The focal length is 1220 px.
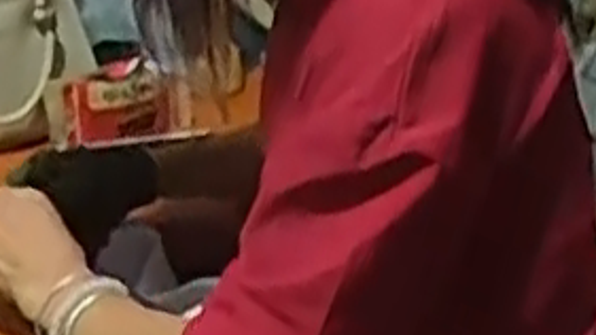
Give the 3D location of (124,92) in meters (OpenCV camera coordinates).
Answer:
(-0.178, -0.077, 1.248)

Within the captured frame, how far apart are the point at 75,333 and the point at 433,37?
0.292 m

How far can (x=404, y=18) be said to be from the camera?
0.738 meters

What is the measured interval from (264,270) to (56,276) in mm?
197

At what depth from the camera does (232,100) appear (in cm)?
136.1

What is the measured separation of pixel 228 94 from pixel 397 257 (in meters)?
0.652

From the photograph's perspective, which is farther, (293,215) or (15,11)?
(15,11)

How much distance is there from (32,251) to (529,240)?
1.133 ft

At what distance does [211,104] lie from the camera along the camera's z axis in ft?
4.496

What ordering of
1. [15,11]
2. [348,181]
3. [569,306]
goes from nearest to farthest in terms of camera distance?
[348,181]
[569,306]
[15,11]

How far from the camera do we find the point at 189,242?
3.411 ft

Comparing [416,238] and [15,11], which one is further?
[15,11]

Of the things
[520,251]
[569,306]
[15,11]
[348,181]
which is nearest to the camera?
[348,181]

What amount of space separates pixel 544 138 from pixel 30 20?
23.79 inches

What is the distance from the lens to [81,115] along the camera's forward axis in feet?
4.112

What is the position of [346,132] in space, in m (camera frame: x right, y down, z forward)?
(0.026, -0.019, 0.656)

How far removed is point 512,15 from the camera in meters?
0.762

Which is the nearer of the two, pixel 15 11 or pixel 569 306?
pixel 569 306

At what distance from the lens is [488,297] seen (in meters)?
0.753

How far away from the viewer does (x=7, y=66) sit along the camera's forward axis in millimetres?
1240

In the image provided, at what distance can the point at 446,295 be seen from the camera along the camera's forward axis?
749mm

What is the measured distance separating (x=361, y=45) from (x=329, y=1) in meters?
0.036

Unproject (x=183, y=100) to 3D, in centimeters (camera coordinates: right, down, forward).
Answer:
(-13.1, -7.6, 139.4)
